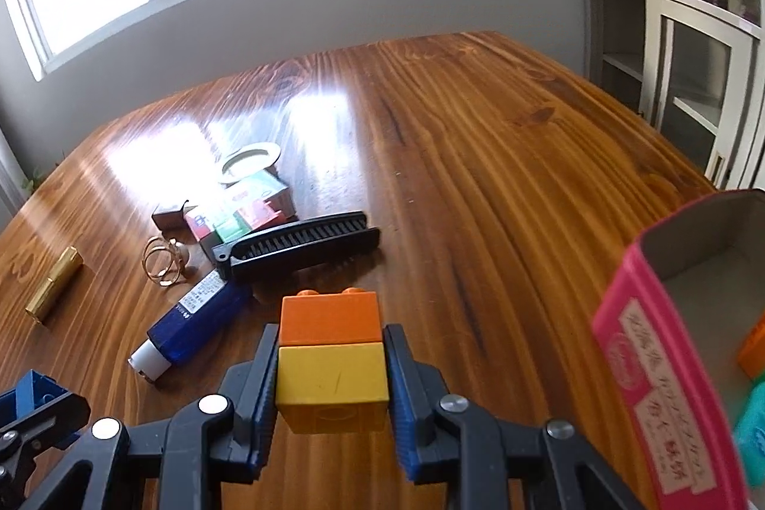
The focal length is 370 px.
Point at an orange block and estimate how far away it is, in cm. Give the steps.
Position in the image: (346, 317)
Edge pixels: (280, 319), (379, 314)
Span in pixels = √((379 − 280)² + (319 − 314)²) = 99 px
True span ≈ 3.1 cm
Depth = focal length × true span ÷ span in pixels = 370 × 3.1 ÷ 99 = 11.6 cm
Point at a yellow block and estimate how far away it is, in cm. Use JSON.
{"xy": [330, 390], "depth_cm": 9.6}
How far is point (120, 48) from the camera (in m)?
1.105
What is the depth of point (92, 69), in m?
1.147
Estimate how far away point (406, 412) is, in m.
0.078
